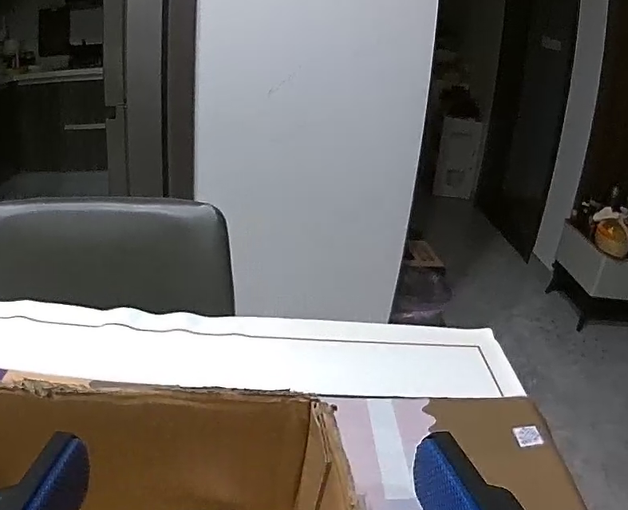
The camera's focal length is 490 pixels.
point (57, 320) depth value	20.5 inches
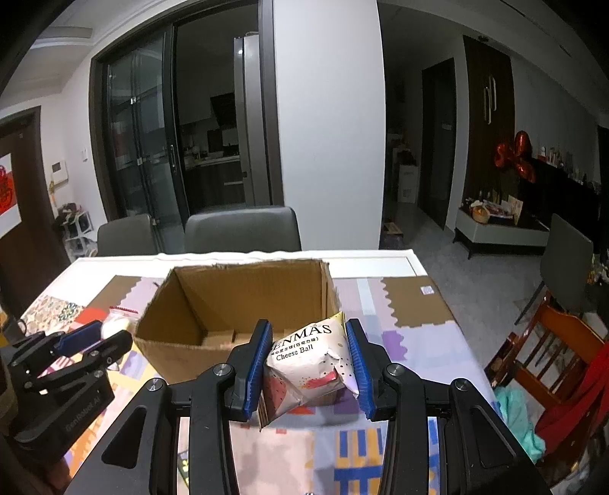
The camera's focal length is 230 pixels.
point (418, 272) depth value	21.7 inches
